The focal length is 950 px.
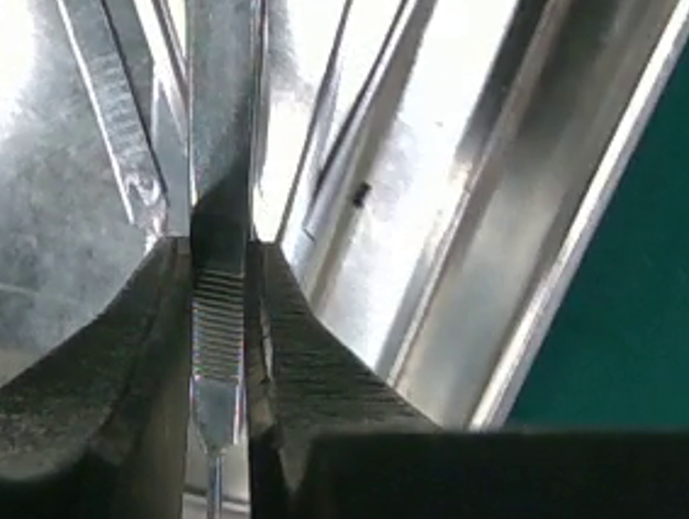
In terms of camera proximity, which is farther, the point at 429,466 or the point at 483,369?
the point at 483,369

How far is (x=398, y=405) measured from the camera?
8.8cm

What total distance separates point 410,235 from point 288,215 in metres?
0.029

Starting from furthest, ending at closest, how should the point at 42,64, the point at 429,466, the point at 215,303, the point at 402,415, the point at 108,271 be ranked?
the point at 108,271 > the point at 42,64 > the point at 215,303 > the point at 402,415 > the point at 429,466

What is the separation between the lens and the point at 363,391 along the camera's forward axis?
0.091m

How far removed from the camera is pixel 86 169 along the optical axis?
0.211 meters

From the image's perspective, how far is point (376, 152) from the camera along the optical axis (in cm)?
21.5

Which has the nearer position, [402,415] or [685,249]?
[402,415]

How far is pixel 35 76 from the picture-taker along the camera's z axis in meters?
0.199

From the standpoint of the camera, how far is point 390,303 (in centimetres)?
23.5

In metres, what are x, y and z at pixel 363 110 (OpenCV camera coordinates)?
(0.004, -0.033, 0.210)

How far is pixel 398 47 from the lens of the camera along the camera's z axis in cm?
20.4

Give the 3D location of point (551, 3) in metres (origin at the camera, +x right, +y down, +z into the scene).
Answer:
(0.044, -0.055, 0.202)

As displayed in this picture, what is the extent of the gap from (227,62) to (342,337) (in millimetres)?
103

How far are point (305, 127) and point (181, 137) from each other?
0.091 ft

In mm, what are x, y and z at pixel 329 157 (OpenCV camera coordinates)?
(-4, -23, 215)

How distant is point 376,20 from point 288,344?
11.6cm

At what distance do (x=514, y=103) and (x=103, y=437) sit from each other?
0.156 meters

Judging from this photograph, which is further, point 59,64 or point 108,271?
point 108,271

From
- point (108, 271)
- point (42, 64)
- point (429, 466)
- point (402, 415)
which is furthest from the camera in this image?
point (108, 271)

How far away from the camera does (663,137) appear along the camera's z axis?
220 mm

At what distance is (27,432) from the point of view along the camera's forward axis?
0.251 feet

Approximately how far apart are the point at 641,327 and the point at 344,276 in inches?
2.97
